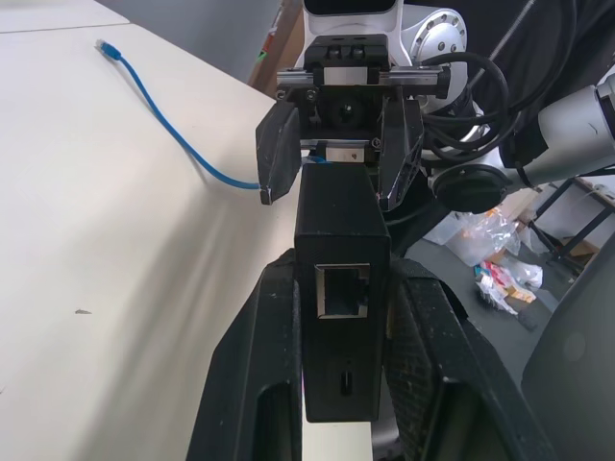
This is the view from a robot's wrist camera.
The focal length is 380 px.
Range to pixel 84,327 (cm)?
It's about 17.4 cm away.
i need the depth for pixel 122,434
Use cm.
Estimated at 14.9 cm.
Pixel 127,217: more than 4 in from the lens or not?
yes
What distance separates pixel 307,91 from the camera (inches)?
It's about 7.2 in away.
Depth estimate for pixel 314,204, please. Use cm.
Somewhere near 9.5 cm.
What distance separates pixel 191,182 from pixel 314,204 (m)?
That's roughly 0.238 m.
